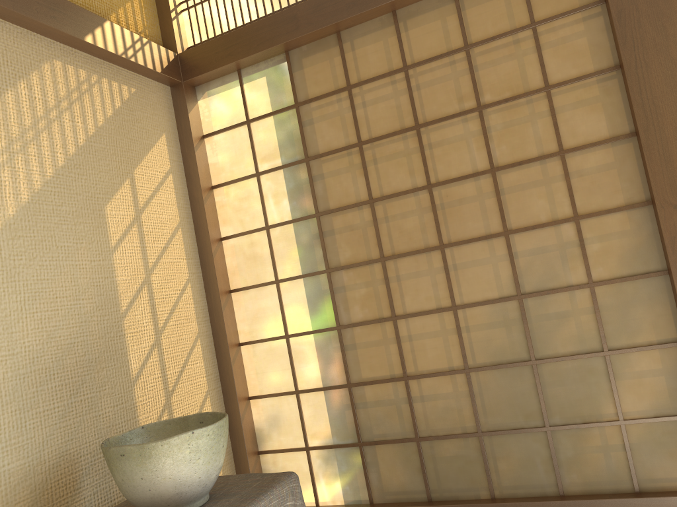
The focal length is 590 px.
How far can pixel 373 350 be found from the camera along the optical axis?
247 cm

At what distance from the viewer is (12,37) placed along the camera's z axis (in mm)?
1991

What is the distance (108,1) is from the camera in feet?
8.15

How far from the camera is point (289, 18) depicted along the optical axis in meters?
2.52

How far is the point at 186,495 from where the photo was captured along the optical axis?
158 centimetres

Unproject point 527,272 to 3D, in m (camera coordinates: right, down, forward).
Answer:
(0.72, 0.07, 2.23)

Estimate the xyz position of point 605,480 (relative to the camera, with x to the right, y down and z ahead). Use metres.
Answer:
(0.97, 0.82, 2.12)

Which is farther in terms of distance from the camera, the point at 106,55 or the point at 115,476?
the point at 106,55

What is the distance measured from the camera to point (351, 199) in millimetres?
2505

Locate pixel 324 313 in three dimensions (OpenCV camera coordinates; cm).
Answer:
(-6, 26, 255)

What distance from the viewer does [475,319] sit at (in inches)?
90.7

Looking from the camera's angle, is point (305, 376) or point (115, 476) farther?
point (305, 376)

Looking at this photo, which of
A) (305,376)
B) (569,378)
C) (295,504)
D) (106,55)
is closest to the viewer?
(295,504)

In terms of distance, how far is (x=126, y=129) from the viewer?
2421 mm

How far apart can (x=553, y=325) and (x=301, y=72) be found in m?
1.50

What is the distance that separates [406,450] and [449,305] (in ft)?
2.06

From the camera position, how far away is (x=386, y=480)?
2444 mm

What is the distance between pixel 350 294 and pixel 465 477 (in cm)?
86

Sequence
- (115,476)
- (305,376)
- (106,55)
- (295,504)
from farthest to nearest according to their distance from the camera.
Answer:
(305,376) → (106,55) → (295,504) → (115,476)

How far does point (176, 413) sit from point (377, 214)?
1.15m

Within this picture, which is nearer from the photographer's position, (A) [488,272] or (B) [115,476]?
(B) [115,476]

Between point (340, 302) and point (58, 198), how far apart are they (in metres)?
1.17

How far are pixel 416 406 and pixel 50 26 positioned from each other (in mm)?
1981
